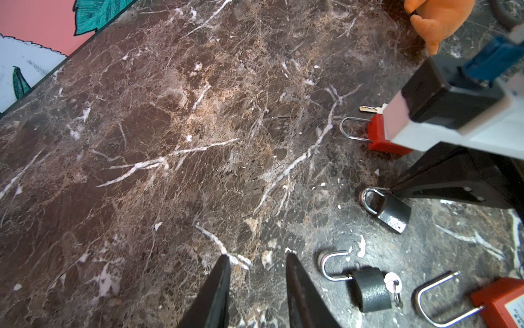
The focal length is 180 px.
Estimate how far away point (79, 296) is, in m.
0.178
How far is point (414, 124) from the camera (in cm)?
11.5
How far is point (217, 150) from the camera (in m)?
0.231
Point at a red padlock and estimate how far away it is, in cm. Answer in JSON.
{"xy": [379, 144], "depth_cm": 22.1}
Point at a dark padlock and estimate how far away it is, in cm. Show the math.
Location: (393, 214)
Endpoints: (378, 218), (394, 195)
Apparent span = √((394 - 378)² + (218 - 195)²) = 28 px
True span ≈ 3.1 cm
Depth = focal length · true span / apparent span = 180 · 3.1 / 28 = 19.9 cm
